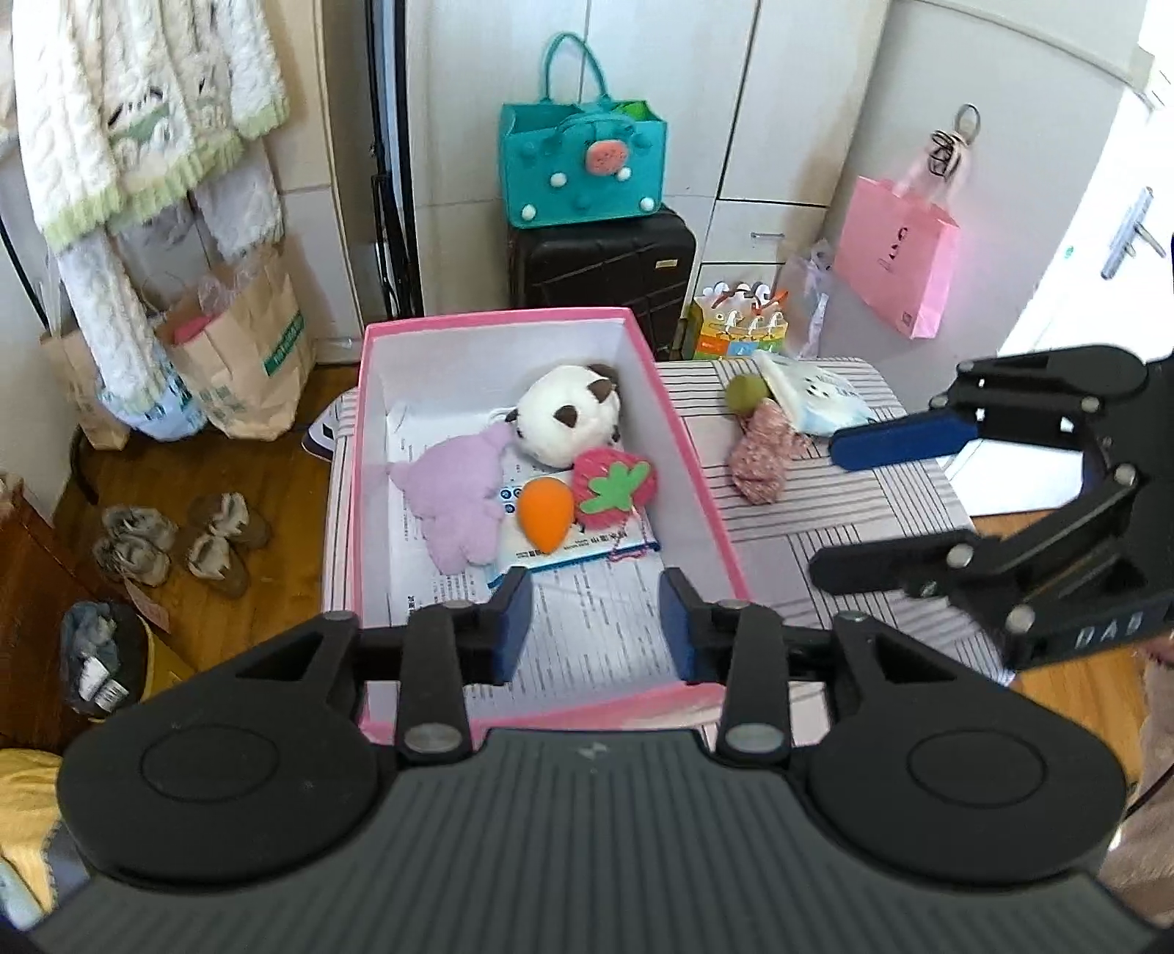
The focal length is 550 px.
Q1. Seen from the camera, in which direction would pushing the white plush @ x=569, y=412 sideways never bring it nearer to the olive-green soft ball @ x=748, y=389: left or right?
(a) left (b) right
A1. (a)

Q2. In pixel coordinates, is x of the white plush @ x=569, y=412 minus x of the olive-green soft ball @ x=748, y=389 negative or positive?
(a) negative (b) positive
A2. (a)

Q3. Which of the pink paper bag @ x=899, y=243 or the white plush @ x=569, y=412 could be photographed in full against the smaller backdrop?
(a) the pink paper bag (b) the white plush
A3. (b)

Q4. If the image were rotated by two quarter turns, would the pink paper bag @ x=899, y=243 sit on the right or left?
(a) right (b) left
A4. (b)

